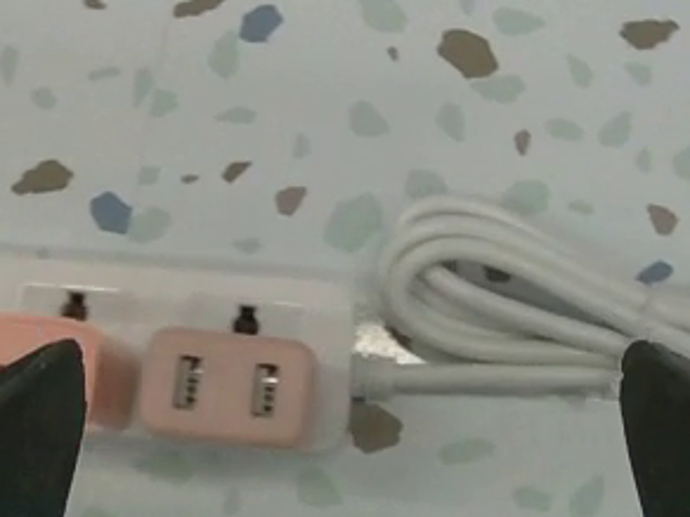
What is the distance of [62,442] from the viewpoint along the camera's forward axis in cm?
13.9

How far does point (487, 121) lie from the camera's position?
0.307 metres

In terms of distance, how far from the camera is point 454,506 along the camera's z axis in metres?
0.281

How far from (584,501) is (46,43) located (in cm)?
23.0

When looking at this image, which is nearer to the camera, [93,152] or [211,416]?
[211,416]

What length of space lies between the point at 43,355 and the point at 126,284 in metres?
0.131

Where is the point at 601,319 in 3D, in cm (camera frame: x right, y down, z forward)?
(7.4, 1.8, 26.8)

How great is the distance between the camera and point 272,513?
0.281m

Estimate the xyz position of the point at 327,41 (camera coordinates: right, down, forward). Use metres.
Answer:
(-0.006, -0.073, 0.314)

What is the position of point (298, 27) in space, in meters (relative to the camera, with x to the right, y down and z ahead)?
(-0.016, -0.078, 0.315)

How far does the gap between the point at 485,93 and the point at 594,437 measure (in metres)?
0.117

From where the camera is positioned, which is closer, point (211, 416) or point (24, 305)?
point (211, 416)

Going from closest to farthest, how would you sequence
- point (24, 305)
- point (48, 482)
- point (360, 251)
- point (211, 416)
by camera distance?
point (48, 482)
point (211, 416)
point (24, 305)
point (360, 251)

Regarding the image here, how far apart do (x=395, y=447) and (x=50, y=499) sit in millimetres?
163

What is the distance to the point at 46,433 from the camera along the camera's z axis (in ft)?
0.432

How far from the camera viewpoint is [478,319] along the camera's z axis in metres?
0.271

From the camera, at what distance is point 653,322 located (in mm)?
261

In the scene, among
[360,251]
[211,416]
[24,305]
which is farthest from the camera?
[360,251]

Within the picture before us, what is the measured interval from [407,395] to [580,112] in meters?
0.110

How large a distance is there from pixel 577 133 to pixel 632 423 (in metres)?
0.178

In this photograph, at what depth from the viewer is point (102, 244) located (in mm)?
300

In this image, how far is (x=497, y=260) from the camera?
268 mm

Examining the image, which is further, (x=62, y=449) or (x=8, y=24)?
(x=8, y=24)
